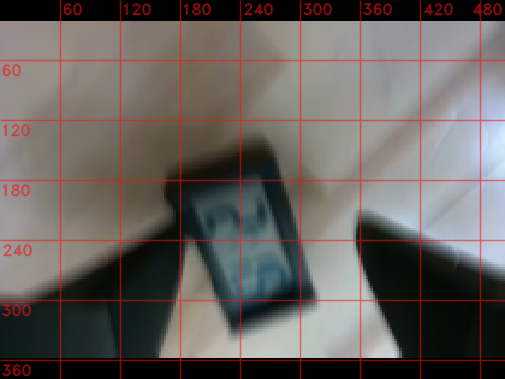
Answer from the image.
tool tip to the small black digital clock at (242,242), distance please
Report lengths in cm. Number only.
1.6
